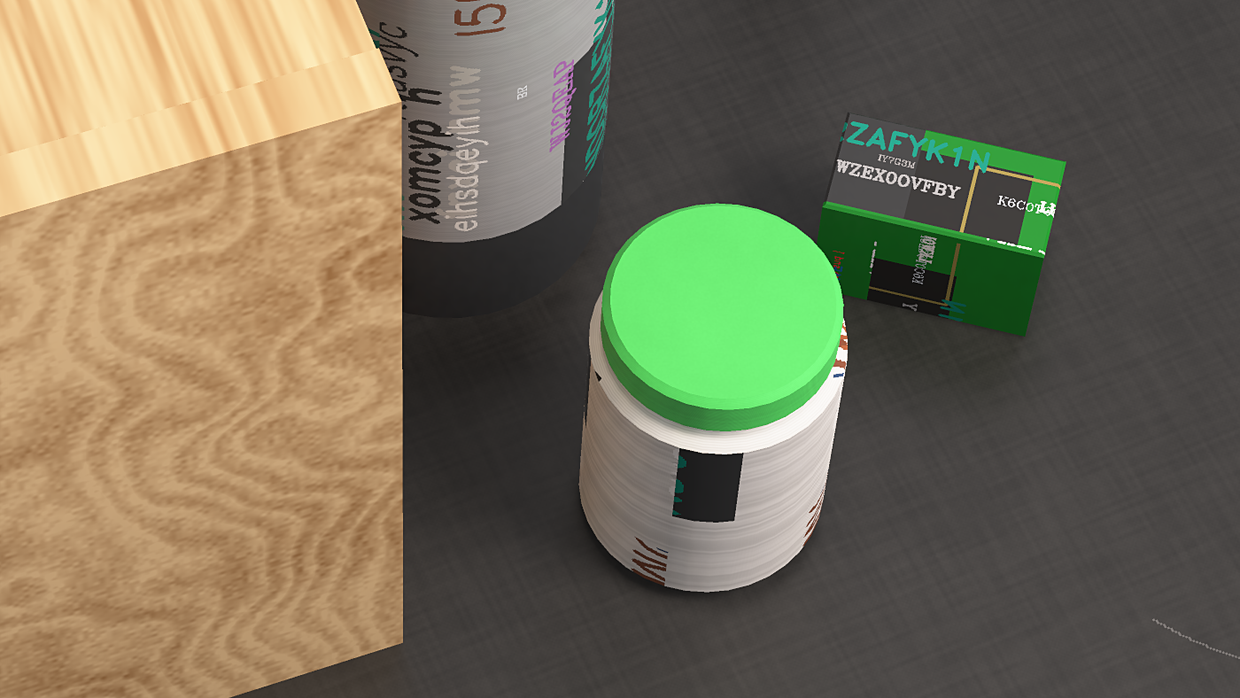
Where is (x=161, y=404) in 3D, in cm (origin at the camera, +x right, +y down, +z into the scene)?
(-10.7, 1.3, 99.5)

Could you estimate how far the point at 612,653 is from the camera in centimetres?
114.8

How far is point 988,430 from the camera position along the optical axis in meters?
1.189

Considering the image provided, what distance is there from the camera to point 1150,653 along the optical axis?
1.155 m

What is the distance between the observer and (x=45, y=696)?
1.097 metres

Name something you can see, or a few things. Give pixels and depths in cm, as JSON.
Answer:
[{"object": "box", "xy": [938, 222], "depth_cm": 117.2}]

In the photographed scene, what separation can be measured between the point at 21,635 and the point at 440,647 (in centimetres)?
13.1

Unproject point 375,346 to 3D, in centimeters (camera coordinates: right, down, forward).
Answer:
(-5.8, -0.1, 100.9)

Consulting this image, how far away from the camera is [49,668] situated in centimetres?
108.4

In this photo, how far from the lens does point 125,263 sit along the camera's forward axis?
3.080 ft

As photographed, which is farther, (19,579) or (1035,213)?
(1035,213)

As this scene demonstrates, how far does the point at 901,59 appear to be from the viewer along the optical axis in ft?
4.109

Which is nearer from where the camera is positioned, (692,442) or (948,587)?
(692,442)

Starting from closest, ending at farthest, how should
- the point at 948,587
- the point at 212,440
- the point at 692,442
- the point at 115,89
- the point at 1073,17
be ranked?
the point at 115,89 < the point at 212,440 < the point at 692,442 < the point at 948,587 < the point at 1073,17

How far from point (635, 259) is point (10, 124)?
8.74 inches

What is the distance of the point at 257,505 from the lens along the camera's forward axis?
105.3 cm

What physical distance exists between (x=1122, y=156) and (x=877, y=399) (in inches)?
4.42

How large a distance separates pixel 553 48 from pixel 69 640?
197mm
